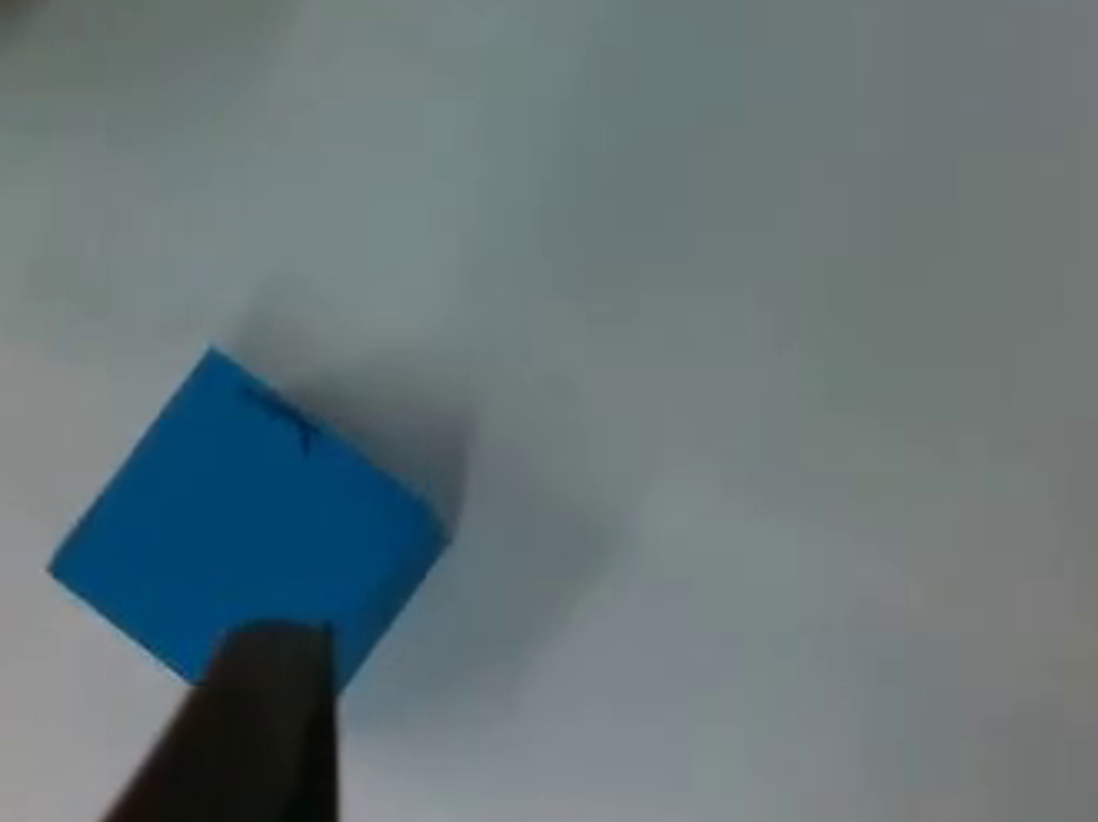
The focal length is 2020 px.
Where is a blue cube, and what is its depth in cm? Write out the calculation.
Location: (244, 517)
Edges: (168, 661), (338, 436)
Size in the image = √((338 - 168)² + (661 - 436)²) = 282 px
Actual size ≈ 4.8 cm
Depth = focal length · actual size / size in the image = 2020 · 4.8 / 282 = 34.4 cm
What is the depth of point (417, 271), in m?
0.41
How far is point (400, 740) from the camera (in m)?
0.38
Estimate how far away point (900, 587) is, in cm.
38.2
